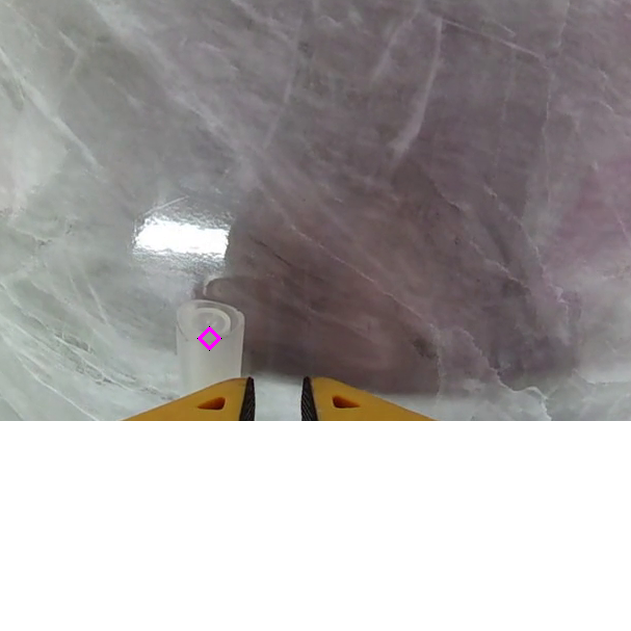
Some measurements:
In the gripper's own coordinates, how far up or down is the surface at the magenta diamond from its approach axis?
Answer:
0.3 inches up in the tool frame.
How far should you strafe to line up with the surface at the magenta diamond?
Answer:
Should be 0.7 inches left.
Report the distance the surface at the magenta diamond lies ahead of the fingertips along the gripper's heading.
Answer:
0.4 inches along the approach axis.
